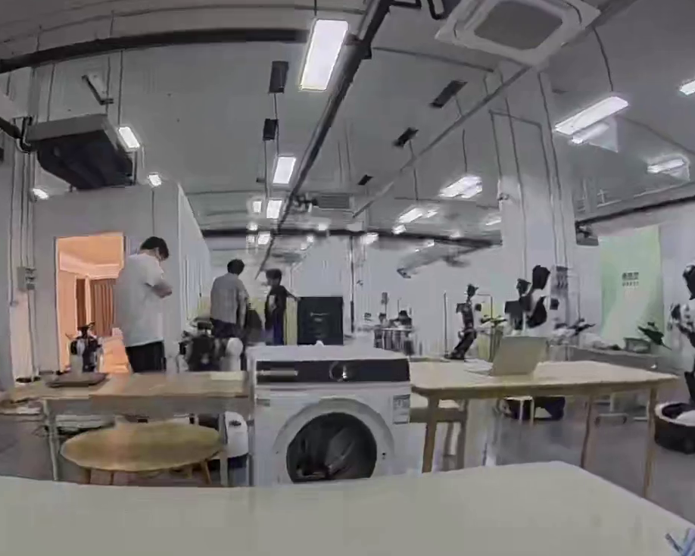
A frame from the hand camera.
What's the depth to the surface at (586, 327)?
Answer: About 4.37 metres
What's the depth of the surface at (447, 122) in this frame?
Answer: About 9.20 metres
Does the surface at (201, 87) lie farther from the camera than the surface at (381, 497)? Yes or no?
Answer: Yes
